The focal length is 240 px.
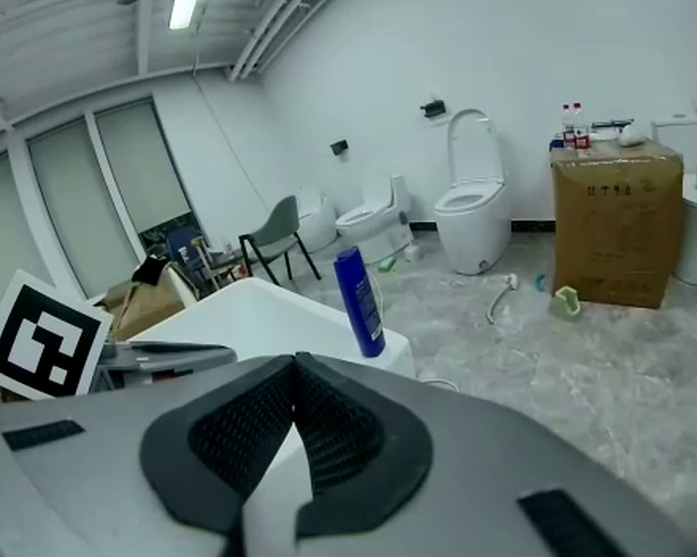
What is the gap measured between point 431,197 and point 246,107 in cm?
262.9

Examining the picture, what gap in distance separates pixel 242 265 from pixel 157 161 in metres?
1.686

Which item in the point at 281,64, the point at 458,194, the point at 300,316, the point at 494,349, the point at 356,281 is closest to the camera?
the point at 356,281

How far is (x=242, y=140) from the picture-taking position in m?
2.570

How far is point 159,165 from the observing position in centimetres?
207.5

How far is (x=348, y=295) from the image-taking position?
34.5 cm

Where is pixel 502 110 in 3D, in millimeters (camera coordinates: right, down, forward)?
(1135, -1094, 1337)

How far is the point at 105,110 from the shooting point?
1.427 m

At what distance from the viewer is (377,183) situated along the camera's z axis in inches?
80.16

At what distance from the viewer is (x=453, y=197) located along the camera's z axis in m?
1.497

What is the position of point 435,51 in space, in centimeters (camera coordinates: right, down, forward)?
(75.2, -162.6, 131.6)

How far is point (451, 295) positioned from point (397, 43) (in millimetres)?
1953

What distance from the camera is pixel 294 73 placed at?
2160mm

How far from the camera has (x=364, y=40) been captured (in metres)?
1.524

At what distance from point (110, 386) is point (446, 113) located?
2.201 meters

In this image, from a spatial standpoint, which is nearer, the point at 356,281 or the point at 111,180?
the point at 356,281

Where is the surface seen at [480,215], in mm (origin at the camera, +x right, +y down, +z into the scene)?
(760, -335, 1300)

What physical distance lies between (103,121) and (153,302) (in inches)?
99.52

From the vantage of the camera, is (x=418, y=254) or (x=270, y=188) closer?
(x=418, y=254)

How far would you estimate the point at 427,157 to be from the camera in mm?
1915

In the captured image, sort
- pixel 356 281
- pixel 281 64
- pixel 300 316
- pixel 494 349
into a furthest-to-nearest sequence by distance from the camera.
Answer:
pixel 281 64
pixel 494 349
pixel 300 316
pixel 356 281

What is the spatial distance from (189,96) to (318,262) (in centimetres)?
266.3

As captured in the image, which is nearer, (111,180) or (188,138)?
(111,180)
